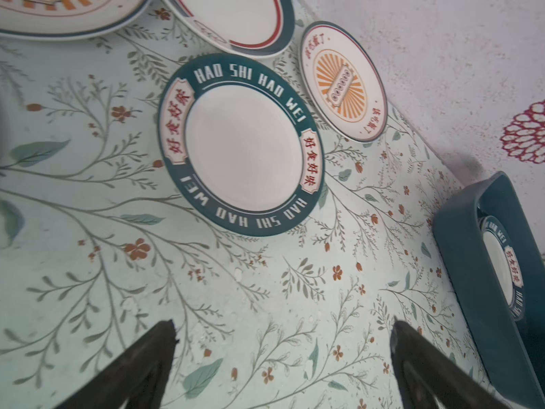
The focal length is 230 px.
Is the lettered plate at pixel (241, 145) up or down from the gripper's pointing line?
up
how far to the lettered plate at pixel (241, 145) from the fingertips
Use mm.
190 mm
